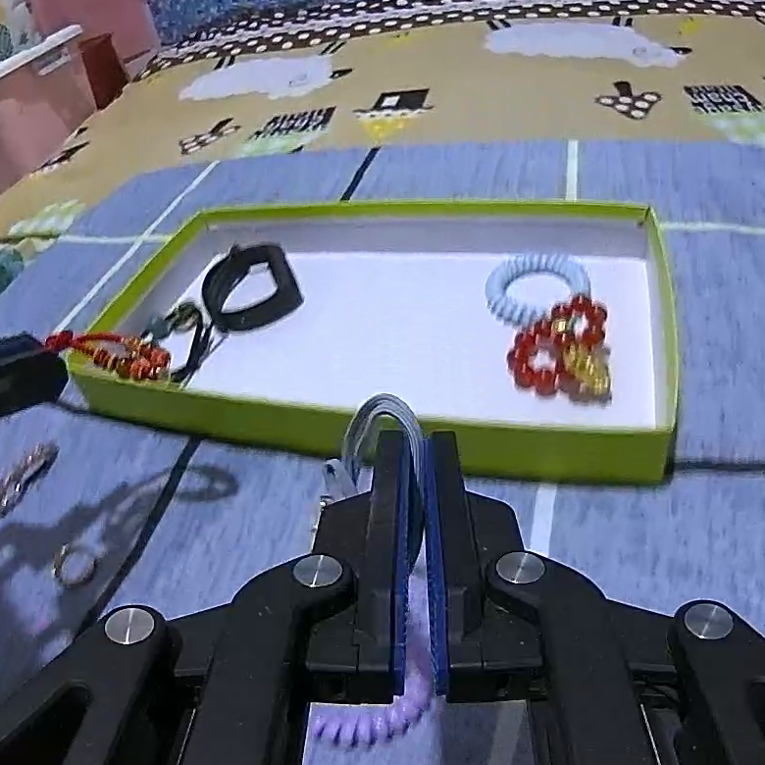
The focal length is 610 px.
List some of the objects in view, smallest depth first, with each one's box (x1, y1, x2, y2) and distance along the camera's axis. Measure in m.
1. purple spiral hair tie: [311, 583, 434, 747]; 0.151 m
2. red bead bracelet: [506, 294, 609, 400]; 0.240 m
3. light blue hair tie: [485, 254, 591, 328]; 0.286 m
4. green and white box: [71, 201, 678, 484]; 0.317 m
5. black wristband: [202, 243, 303, 332]; 0.341 m

